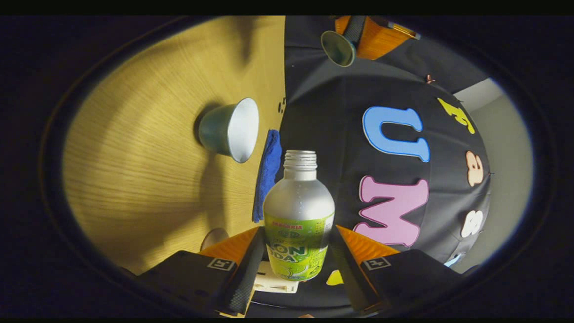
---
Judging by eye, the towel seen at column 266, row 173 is forty-two centimetres from the camera.
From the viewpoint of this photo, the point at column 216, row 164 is twenty centimetres away.
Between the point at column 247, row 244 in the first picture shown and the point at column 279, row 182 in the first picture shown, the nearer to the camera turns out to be the point at column 247, row 244 in the first picture shown.
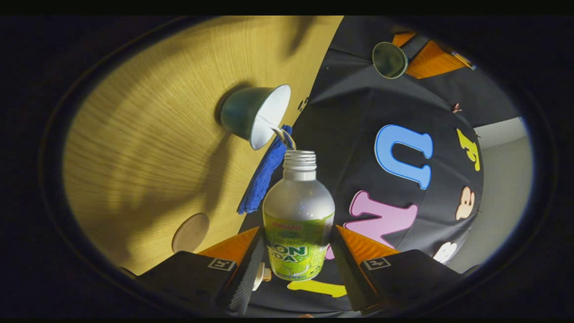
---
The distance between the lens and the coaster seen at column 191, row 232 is fifteen centimetres.
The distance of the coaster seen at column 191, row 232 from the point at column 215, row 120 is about seventeen centimetres.
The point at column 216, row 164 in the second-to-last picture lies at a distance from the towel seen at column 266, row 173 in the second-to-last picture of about twenty-three centimetres.
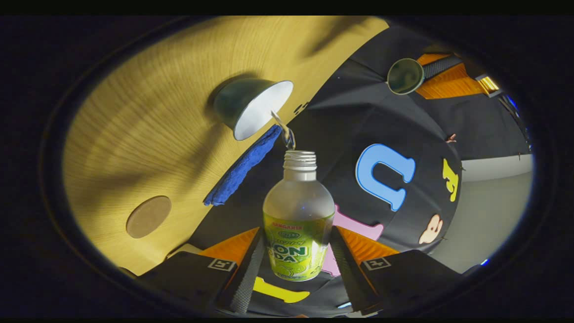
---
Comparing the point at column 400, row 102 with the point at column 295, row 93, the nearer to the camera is the point at column 295, row 93.
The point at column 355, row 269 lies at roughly six centimetres from the camera.
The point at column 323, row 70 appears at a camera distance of thirty-eight centimetres.
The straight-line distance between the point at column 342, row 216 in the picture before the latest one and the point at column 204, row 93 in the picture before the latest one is fifty-four centimetres.
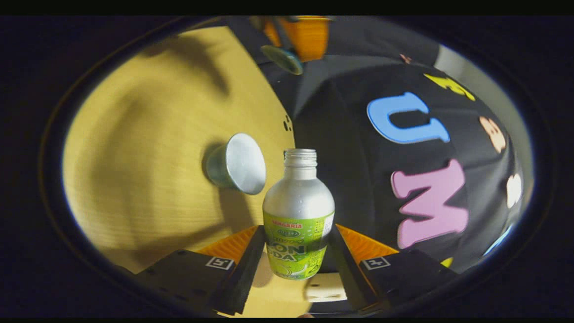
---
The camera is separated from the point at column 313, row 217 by ten centimetres.
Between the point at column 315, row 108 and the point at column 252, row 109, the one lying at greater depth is the point at column 315, row 108.
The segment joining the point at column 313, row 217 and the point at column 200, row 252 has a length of nine centimetres.
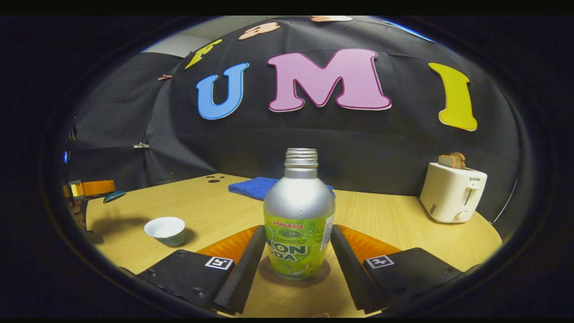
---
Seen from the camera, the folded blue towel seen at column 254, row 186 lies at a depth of forty-six centimetres.
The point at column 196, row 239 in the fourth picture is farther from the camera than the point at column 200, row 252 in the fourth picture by three centimetres.
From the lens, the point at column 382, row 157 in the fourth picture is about forty-eight centimetres away.
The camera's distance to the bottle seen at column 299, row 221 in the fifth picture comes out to ten centimetres.
